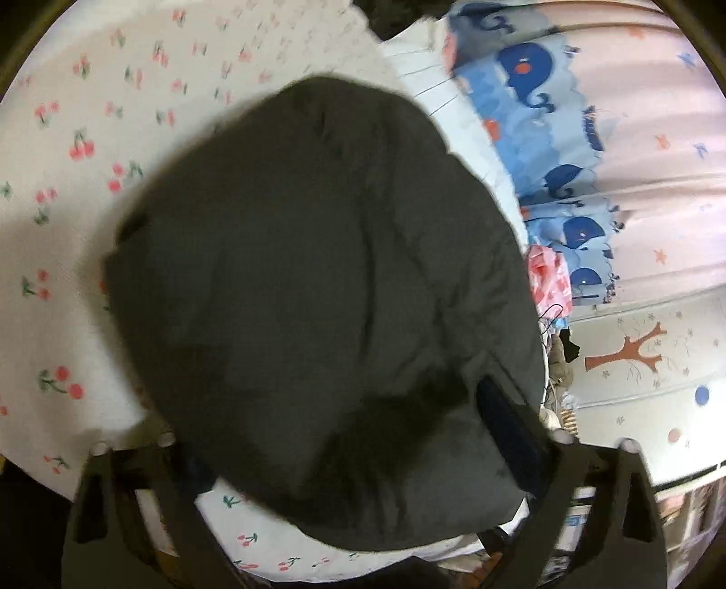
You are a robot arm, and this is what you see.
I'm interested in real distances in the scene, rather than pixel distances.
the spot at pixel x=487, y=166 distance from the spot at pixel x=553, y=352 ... 0.849m
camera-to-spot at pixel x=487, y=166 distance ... 0.709m
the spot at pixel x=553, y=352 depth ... 1.022m
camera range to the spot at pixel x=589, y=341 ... 1.402m
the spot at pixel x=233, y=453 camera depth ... 0.074m
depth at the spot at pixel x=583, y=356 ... 1.383m
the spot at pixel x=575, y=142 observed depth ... 0.719m
